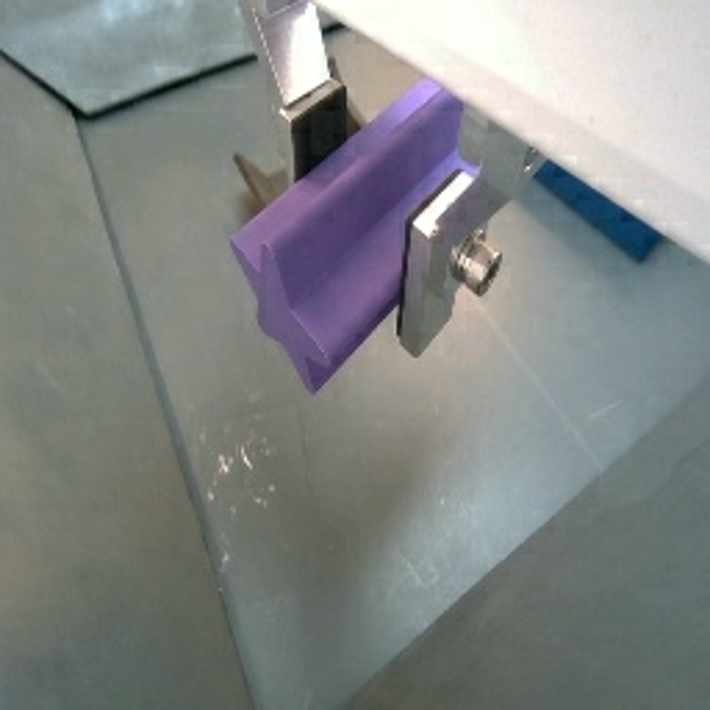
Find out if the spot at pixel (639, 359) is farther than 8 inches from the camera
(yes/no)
Yes.
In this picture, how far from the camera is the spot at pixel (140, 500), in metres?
Roughly 0.251 metres.
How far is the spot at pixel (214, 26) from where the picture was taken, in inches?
Roughly 19.7 inches.
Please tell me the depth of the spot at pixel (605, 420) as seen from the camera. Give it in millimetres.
Roughly 314 millimetres.
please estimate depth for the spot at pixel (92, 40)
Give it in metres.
Roughly 0.460 metres.
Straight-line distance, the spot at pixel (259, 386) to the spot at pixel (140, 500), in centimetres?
Roughly 10.2 centimetres.
